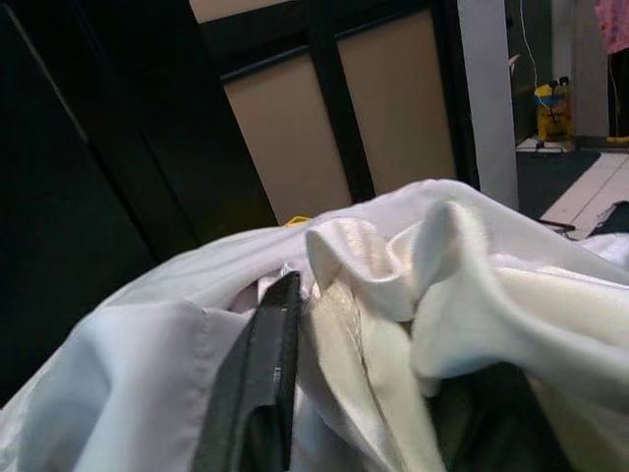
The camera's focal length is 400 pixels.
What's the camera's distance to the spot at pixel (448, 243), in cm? 7.7
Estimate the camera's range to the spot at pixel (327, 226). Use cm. 10.6
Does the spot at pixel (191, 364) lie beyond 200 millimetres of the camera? no
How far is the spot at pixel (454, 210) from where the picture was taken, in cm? 7.8
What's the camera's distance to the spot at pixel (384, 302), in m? 0.088
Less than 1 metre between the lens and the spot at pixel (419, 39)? yes
